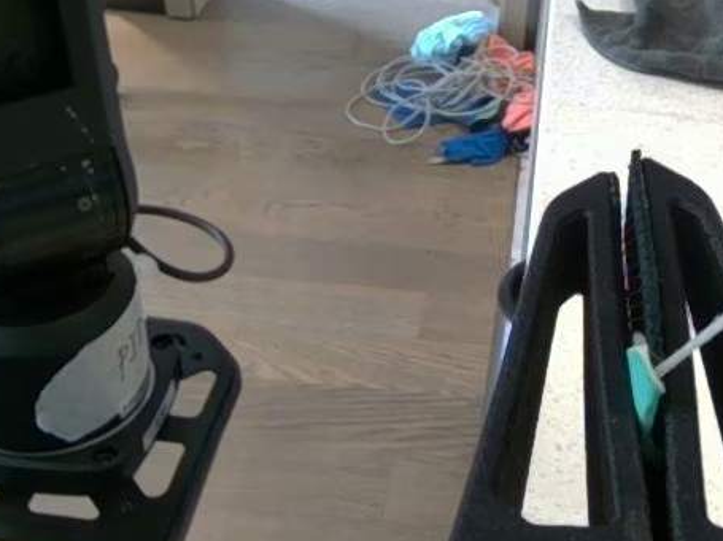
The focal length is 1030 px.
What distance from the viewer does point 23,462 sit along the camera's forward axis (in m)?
0.494

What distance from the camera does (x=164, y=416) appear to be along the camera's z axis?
534 millimetres

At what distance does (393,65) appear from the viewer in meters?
2.560

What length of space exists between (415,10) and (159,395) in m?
2.456

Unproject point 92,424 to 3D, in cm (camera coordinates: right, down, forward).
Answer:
(-11.7, 6.9, 49.6)

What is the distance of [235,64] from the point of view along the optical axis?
2.621 m

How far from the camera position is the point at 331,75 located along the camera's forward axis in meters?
2.553

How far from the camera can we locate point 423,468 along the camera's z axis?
5.072ft

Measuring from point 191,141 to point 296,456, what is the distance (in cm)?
96.9

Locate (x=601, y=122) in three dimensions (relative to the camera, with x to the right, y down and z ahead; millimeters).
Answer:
(160, -98, 662)

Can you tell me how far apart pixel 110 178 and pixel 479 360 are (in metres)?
1.330

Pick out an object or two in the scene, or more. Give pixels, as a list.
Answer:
- teal tag (644, 381)

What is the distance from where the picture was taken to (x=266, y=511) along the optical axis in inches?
59.44

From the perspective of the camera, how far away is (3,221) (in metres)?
0.425

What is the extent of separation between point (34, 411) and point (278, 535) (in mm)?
1043
